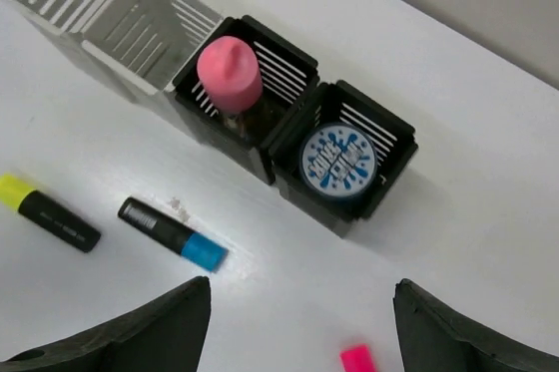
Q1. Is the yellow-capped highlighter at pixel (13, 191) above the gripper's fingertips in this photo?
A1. Yep

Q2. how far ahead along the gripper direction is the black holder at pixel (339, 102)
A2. Approximately 7.3 in

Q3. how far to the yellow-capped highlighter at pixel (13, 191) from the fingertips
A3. Approximately 13.7 in

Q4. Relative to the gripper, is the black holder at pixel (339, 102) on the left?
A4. Nope

